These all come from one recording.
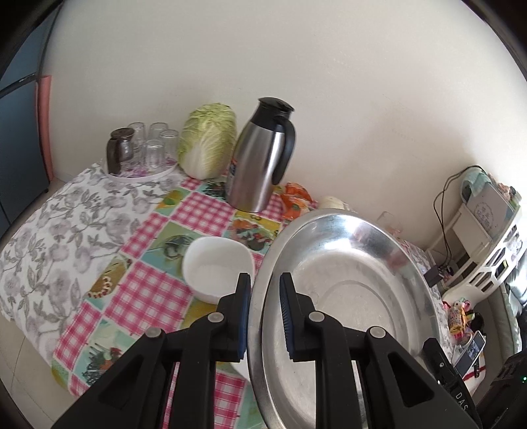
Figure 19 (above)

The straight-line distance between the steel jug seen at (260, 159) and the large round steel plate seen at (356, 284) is 0.336 metres.
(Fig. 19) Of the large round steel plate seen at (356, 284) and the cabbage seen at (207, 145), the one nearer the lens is the large round steel plate.
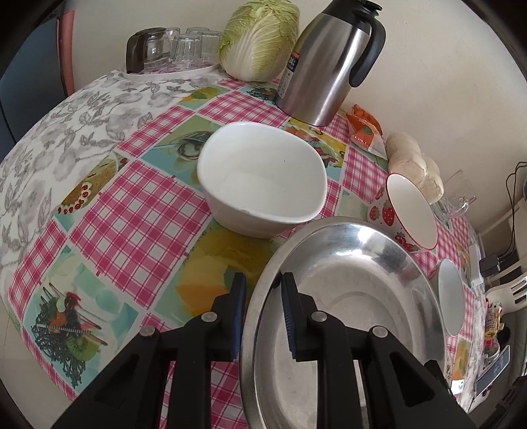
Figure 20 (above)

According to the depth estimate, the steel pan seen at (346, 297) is 0.165 metres from the camera.
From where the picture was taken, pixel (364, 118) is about 0.363 metres away.
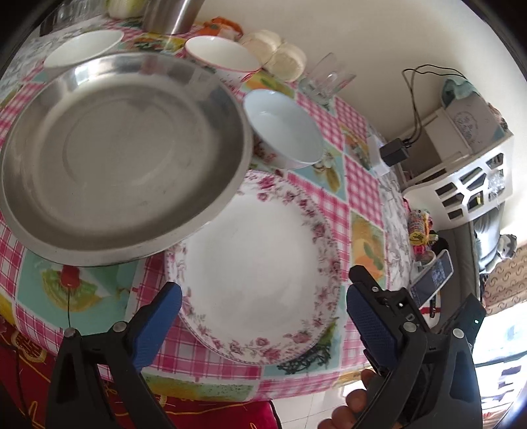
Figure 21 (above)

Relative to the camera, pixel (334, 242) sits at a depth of 0.222 metres.
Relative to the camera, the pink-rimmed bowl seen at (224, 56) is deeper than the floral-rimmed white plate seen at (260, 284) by 0.036 metres.
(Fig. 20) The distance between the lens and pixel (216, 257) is 0.179 metres.
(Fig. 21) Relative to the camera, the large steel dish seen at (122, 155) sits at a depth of 0.132 metres.
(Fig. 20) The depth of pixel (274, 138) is 0.195 metres.
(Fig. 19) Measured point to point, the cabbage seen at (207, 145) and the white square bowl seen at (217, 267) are 0.289 metres apart.
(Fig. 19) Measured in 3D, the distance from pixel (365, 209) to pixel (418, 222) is 0.266 metres.
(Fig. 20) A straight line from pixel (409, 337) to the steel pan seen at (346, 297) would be 0.113 metres long.
